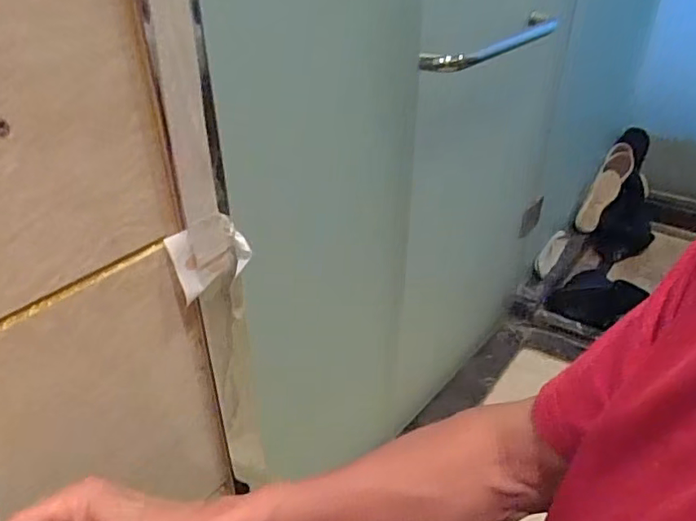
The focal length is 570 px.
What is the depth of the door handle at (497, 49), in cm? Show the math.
Opposite edges: (420, 70), (556, 20)
True size ≈ 21.8 cm
Size in the image = √((556 - 420)² + (70 - 20)²) = 145 px
Distance = focal length × true size / size in the image = 570 × 21.8 / 145 = 85.7 cm
